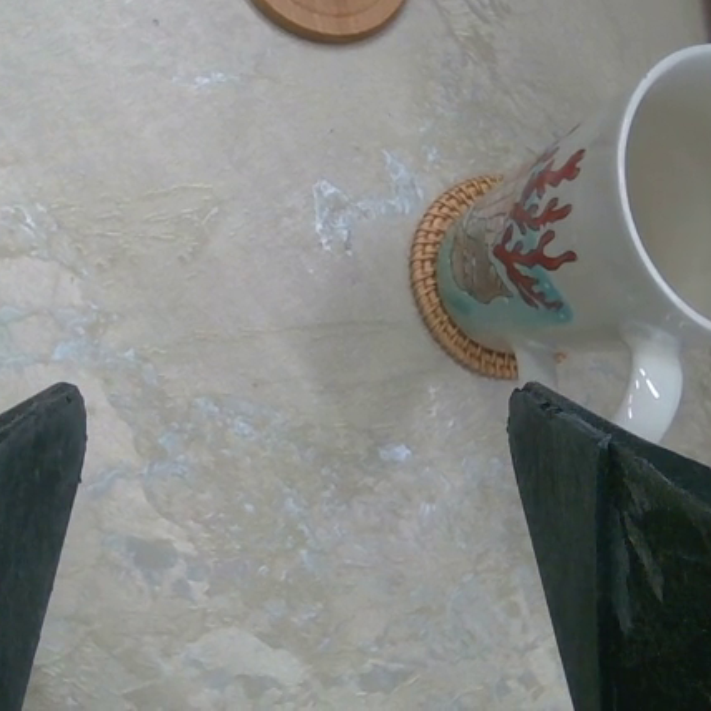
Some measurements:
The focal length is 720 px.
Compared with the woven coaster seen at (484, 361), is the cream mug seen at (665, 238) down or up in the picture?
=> up
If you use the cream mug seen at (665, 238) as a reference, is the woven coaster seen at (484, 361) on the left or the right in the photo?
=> left
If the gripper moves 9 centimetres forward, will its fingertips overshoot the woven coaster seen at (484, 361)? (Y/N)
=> N
